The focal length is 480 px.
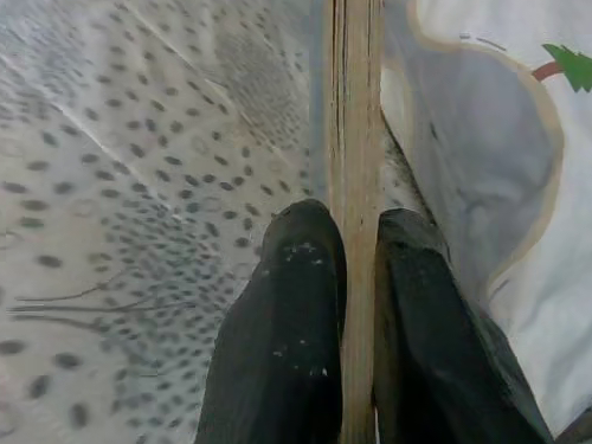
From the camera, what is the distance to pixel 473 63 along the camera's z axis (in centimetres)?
30.5

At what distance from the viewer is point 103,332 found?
18.2 cm

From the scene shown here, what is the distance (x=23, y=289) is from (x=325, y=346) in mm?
152

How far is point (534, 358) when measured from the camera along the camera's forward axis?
0.767 feet

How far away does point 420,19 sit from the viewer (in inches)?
13.67

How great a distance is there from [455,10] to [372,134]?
0.283 m

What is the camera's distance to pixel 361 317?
8.1cm

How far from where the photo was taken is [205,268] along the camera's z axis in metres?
0.217

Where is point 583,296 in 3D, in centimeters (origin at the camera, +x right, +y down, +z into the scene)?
(13.9, 3.6, 23.0)

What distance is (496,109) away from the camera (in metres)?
0.288

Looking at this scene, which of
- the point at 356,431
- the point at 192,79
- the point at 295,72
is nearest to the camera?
the point at 356,431

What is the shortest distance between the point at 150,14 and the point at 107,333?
196 mm

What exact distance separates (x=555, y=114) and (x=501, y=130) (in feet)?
0.102

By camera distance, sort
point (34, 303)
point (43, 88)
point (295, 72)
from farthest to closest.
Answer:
point (295, 72)
point (43, 88)
point (34, 303)

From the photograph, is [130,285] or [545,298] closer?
[130,285]

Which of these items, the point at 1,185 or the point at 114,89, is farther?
the point at 114,89

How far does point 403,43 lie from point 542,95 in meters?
0.132

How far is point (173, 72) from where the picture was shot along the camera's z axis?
0.887 ft

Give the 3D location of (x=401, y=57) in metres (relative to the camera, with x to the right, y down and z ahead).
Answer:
(0.083, -0.129, 0.371)

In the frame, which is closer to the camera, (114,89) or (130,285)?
(130,285)

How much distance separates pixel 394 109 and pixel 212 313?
25.0cm

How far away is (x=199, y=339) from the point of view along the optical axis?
0.200 meters

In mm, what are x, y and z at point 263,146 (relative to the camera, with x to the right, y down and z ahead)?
(-19, -44, 277)
